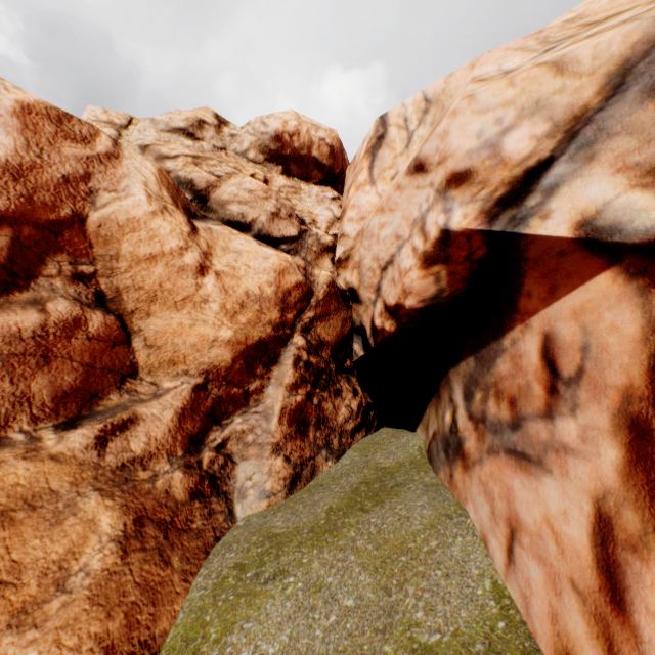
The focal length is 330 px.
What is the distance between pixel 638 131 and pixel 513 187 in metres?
1.15

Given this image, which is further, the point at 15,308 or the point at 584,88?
the point at 15,308

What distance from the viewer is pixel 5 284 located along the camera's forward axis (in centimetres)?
482

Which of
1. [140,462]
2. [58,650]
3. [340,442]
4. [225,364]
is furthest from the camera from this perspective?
[340,442]

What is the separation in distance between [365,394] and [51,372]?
762cm

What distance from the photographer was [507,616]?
3799mm

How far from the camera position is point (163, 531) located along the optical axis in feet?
18.0

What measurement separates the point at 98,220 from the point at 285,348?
4103 mm

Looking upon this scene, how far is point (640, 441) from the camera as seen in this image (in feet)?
8.63

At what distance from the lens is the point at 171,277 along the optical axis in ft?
19.8

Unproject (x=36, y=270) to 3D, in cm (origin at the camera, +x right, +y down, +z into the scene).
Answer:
(-459, -90, 517)

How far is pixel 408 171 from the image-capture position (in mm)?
5844

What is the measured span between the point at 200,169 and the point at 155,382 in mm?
5164

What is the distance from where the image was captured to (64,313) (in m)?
5.35

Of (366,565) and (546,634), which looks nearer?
(546,634)

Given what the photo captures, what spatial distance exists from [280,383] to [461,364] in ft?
12.6

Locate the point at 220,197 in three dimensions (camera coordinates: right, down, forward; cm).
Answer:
(-254, -310, 779)

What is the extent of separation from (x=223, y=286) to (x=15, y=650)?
5.33m

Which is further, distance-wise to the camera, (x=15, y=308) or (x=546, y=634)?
(x=15, y=308)

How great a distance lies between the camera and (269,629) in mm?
4270

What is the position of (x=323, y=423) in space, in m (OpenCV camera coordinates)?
(-0.09, 2.46, 8.41)

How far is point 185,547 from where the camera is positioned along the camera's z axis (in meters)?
5.68

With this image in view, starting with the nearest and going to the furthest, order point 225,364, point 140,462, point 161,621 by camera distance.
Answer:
point 161,621 → point 140,462 → point 225,364
